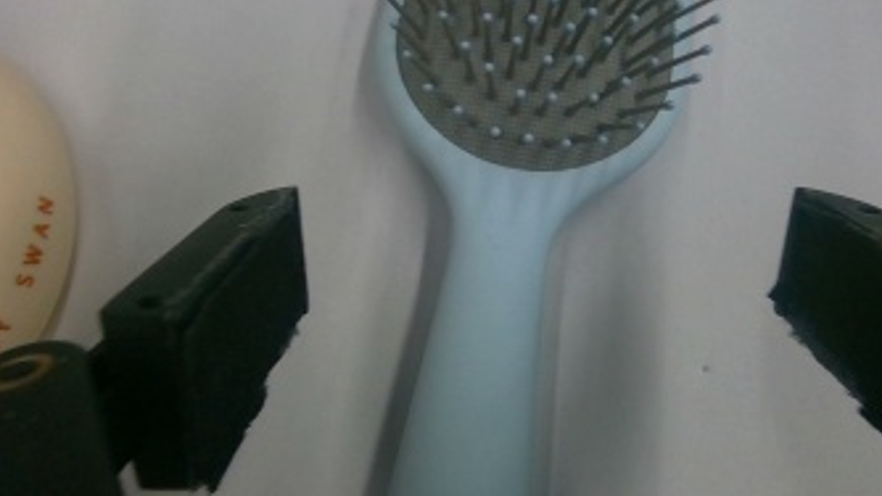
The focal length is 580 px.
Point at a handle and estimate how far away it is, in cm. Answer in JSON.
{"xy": [466, 455], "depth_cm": 10.3}
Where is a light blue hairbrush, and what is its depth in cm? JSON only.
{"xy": [540, 48], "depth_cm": 11.9}
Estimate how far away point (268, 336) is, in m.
0.078
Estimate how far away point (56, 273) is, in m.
0.115
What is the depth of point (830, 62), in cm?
15.3
